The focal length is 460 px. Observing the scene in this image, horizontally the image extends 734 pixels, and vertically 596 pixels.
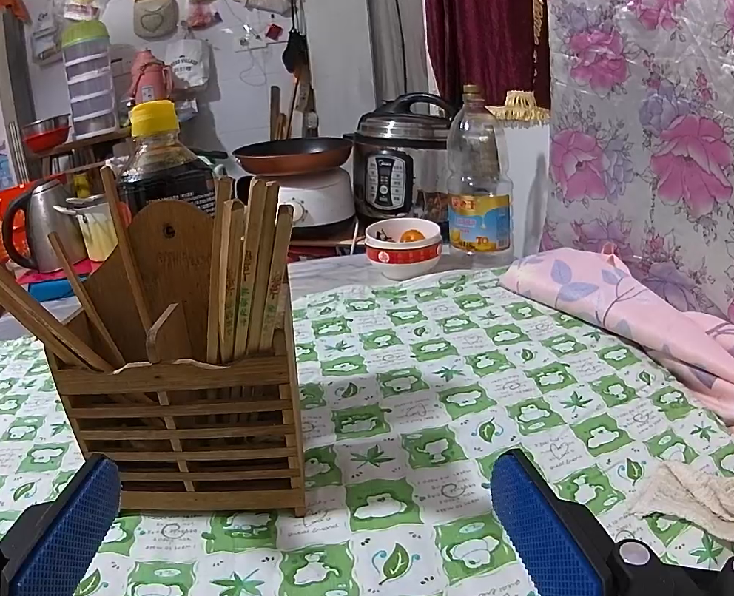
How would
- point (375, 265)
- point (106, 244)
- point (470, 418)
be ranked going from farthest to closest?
point (106, 244)
point (375, 265)
point (470, 418)

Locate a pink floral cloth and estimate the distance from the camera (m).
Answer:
[675,335], 0.386 m

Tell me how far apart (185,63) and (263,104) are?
468 mm

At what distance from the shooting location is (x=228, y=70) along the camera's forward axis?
2089 mm

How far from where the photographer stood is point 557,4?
500 mm

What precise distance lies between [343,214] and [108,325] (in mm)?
684

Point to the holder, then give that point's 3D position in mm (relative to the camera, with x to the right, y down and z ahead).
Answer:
(187,432), at (-101, 76, 237)

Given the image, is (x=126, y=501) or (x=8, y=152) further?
(x=8, y=152)

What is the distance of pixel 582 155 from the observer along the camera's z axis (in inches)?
22.52

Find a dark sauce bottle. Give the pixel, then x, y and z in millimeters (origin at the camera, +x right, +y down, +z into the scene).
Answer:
(165, 165), at (-131, -91, 273)

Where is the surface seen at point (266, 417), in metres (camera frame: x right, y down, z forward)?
(-0.056, 0.067, 0.246)

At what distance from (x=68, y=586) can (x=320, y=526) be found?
0.22 metres

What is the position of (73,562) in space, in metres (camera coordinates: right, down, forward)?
(-0.055, 0.051, 0.064)

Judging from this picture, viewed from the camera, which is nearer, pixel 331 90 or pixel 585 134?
pixel 585 134

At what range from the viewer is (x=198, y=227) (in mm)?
260

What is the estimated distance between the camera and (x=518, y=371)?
413 mm

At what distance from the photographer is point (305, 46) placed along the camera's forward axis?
2022 mm

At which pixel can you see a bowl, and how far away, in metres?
(403, 246), 0.654 metres

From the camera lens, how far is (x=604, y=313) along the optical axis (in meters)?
0.46

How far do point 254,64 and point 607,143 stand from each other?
2072 millimetres

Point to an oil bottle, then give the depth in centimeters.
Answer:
(479, 187), 70.0 centimeters

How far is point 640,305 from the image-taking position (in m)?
0.43
